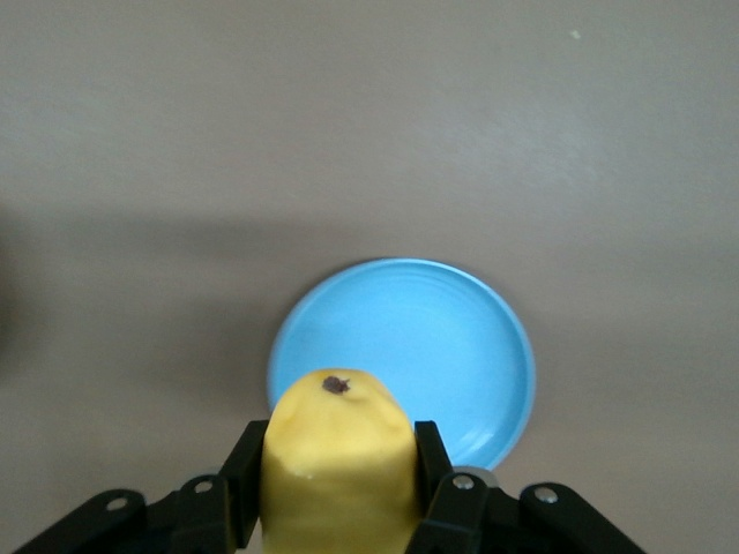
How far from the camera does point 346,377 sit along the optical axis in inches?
5.27

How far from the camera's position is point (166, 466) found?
0.37 meters

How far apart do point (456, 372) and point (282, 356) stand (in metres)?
0.13

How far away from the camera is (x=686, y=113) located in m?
0.32

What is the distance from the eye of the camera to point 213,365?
0.35 meters

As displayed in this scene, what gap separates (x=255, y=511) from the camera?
133mm

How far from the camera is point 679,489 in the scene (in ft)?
1.23

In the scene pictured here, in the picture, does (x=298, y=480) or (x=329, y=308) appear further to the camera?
(x=329, y=308)

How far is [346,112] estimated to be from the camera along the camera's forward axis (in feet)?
1.04

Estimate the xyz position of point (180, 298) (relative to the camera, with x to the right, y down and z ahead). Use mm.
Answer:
(-148, 15, 343)

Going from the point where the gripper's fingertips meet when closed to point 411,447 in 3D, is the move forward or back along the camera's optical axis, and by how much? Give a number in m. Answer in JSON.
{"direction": "back", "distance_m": 0.039}

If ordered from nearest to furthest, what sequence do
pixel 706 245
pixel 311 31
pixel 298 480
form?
pixel 298 480 < pixel 311 31 < pixel 706 245

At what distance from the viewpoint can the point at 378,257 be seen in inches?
13.25

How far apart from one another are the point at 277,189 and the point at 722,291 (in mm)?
349

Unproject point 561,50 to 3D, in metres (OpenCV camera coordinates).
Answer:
(0.132, -0.160, 0.309)

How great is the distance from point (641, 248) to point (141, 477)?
0.44 metres

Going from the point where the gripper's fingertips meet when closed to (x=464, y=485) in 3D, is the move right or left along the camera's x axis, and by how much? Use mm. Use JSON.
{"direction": "right", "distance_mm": 34}

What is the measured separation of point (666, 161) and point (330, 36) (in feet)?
0.85

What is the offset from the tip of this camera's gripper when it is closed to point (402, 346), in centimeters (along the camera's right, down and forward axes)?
(3.4, -0.8, 17.7)

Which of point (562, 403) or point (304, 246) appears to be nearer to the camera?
point (304, 246)

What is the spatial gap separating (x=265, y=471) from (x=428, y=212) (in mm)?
241

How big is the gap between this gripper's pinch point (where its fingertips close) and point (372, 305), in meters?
0.17

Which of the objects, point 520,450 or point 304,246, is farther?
point 520,450

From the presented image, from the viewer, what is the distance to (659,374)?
0.35 metres

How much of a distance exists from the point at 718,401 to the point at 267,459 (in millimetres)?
394

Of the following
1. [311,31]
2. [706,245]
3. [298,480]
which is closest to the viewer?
[298,480]

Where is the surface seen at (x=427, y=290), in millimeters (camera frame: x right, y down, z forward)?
(41, 8, 329)
